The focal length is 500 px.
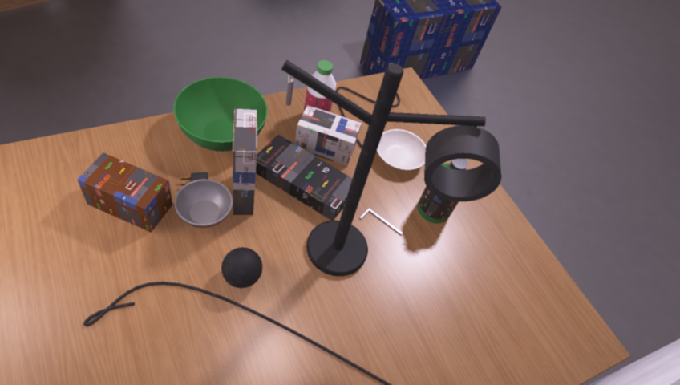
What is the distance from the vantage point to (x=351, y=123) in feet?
3.30

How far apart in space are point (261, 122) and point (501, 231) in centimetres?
52.8

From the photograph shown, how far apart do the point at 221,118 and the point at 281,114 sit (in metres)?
0.13

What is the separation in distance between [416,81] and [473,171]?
598mm

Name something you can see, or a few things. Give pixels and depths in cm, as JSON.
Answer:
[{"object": "bowl", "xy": [216, 111], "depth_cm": 104.5}, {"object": "box", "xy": [126, 192], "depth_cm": 82.1}]

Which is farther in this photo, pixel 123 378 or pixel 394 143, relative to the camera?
pixel 394 143

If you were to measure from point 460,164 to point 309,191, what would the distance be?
278 mm

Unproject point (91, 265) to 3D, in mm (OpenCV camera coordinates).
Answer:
(-405, 118, 814)

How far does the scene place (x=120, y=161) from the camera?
85.5 cm

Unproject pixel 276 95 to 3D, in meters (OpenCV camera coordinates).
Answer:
(-0.143, -0.217, 1.119)

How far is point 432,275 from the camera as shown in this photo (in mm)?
911

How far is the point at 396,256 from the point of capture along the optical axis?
3.025 ft

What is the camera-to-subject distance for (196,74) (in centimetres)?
203.9

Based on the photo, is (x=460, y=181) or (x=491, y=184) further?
(x=460, y=181)

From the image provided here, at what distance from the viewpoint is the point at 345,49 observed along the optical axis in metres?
2.30

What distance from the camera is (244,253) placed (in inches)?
31.51

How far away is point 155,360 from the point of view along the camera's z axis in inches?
29.25
